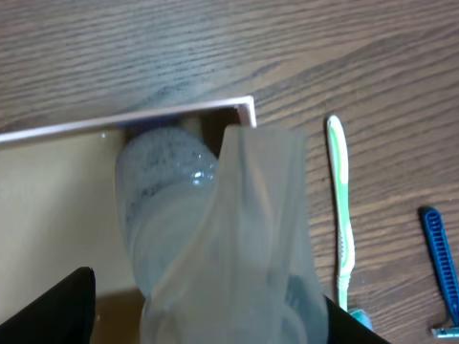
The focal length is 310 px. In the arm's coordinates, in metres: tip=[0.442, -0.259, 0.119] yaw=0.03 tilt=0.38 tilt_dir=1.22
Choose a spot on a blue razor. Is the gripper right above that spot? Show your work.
Blue razor: at (452, 287)
Going straight down, the gripper lands at: (161, 203)
Gap right in the image: about 0.235 m
Gap up in the image: about -0.072 m
Image right, in the arm's axes = (cos(yaw), sin(yaw)) = (cos(0.03), sin(0.03)) = (1.000, 0.030)
Image up, in the arm's axes = (-sin(yaw), cos(yaw)) = (-0.030, 1.000)
Move = gap right * image right + gap up * image up = 0.235 * (1.000, 0.030) + (-0.072) * (-0.030, 1.000) = (0.237, -0.065) m
Target = tip + move = (0.442, -0.259) + (0.237, -0.065) = (0.679, -0.324) m
Distance to move = sqrt(0.237^2 + (-0.065)^2) = 0.246 m
Lined up (within 0.02 m)? 0.246 >= 0.02, so no
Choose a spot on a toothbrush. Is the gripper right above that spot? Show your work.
Toothbrush: at (338, 148)
Going straight down, the gripper lands at: (161, 203)
Gap right in the image: about 0.125 m
Gap up in the image: about 0.039 m
Image right, in the arm's axes = (cos(yaw), sin(yaw)) = (cos(0.03), sin(0.03)) = (1.000, 0.030)
Image up, in the arm's axes = (-sin(yaw), cos(yaw)) = (-0.030, 1.000)
Move = gap right * image right + gap up * image up = 0.125 * (1.000, 0.030) + 0.039 * (-0.030, 1.000) = (0.124, 0.043) m
Target = tip + move = (0.442, -0.259) + (0.124, 0.043) = (0.566, -0.216) m
Distance to move = sqrt(0.124^2 + 0.043^2) = 0.131 m
Lined up (within 0.02 m)? 0.131 >= 0.02, so no
